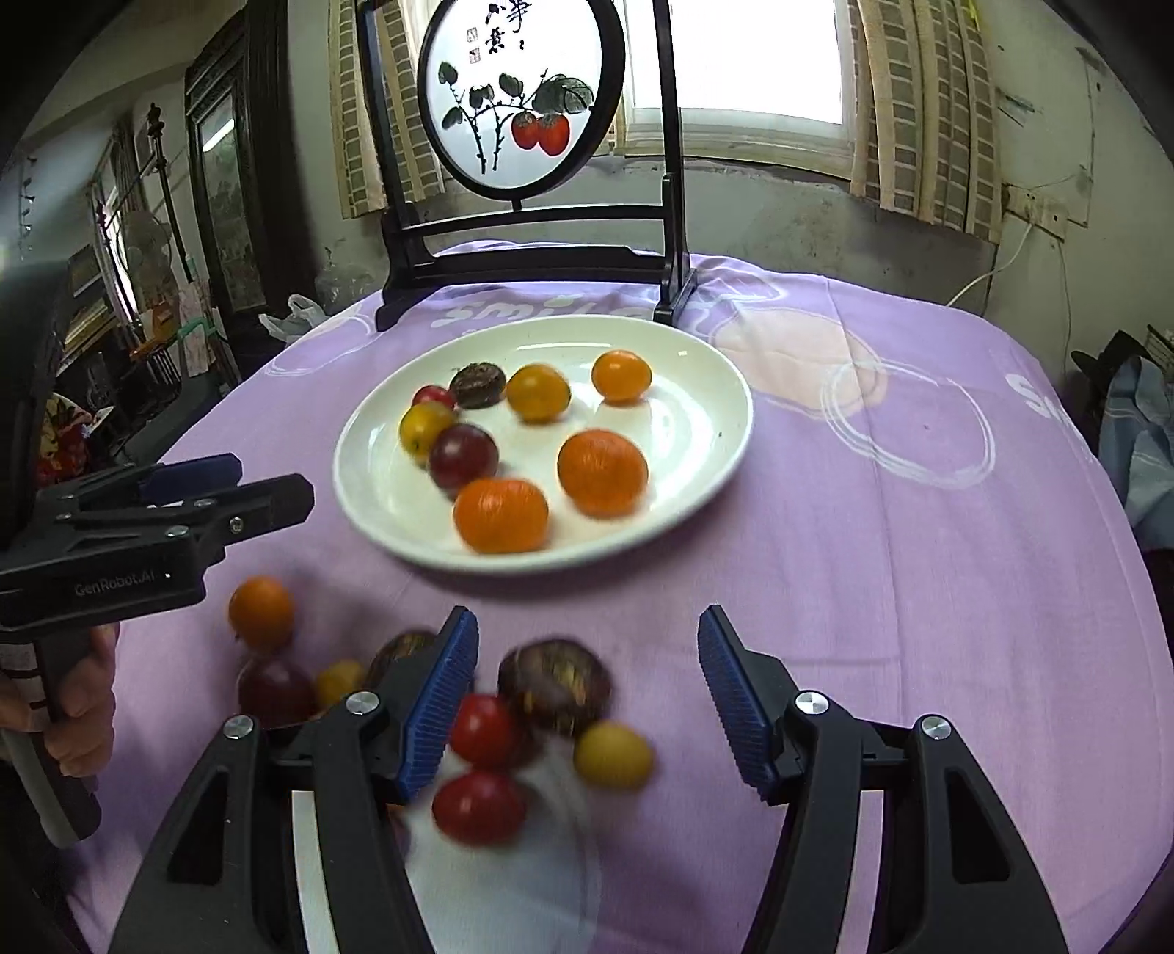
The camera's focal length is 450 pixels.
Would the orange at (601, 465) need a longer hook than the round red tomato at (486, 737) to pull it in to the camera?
yes
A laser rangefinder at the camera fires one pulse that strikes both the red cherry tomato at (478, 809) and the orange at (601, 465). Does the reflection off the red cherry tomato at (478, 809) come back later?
no
